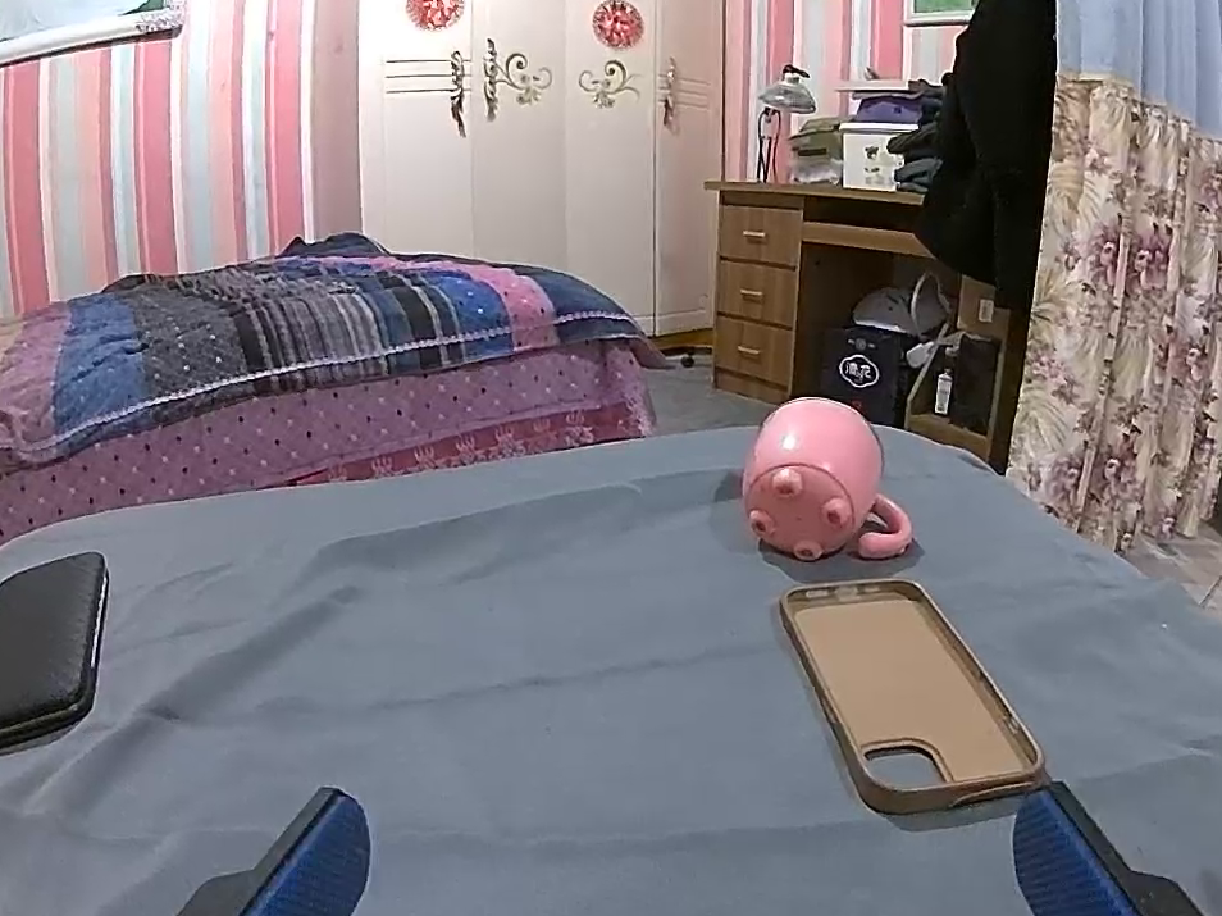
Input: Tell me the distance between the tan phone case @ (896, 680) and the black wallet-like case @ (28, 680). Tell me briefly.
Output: 40.2 cm or so.
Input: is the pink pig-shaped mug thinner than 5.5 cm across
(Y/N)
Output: N.
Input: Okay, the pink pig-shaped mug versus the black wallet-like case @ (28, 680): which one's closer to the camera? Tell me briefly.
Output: the black wallet-like case
